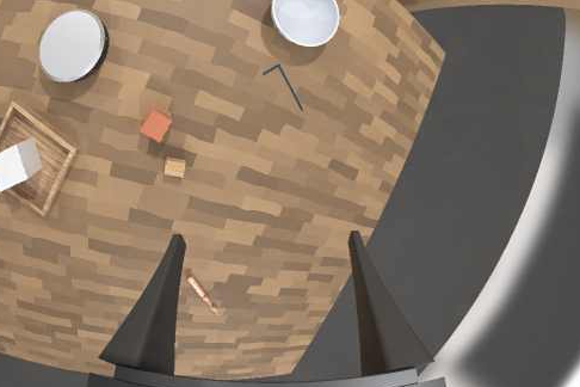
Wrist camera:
Q: How far does the TCP still need to travel forward to reach the level of the block at (155, 124) in m?
A: 0.181 m
Q: To center the gripper on the bowl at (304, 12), go left or right?
A: right
Q: Sideways adjustment for the block at (155, 124) in m?
A: left: 0.134 m
Q: Do you know how far the fingertips are from the hex key in m?
A: 0.291 m
Q: Does the tray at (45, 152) sit on the left-hand side of the gripper in this picture? Yes or no?
A: yes
Q: what is distance of the block at (174, 167) to the camera
Give it in m.
A: 0.314 m
